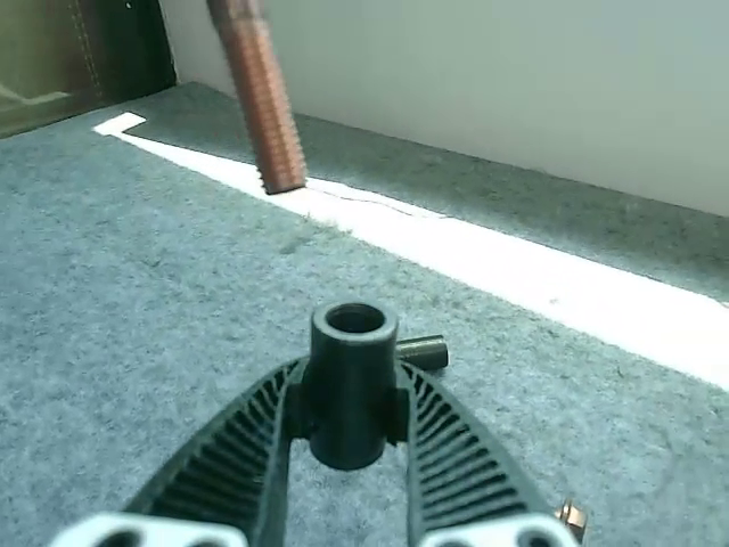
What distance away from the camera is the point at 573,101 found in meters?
0.43

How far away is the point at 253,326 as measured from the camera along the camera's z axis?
31.1 centimetres

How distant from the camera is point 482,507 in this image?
7.9 cm

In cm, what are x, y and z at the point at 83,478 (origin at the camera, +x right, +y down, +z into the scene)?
(-13.2, 9.2, 23.2)

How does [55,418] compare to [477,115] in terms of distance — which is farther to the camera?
[477,115]

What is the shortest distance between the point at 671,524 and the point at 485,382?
9.9 cm

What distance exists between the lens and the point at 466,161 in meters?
0.50

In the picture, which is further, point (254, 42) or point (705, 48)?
point (705, 48)

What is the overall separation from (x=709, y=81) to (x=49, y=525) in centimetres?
47.6

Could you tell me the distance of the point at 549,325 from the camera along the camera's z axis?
0.31 m

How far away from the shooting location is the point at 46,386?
276mm

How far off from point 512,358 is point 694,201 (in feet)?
0.80

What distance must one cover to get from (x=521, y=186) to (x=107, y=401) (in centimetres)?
35.4

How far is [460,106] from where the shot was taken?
49.4 centimetres

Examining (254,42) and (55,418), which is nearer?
(254,42)

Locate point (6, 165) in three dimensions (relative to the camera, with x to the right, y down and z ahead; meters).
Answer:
(-0.372, -0.109, 0.514)

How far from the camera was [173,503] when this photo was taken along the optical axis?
77mm
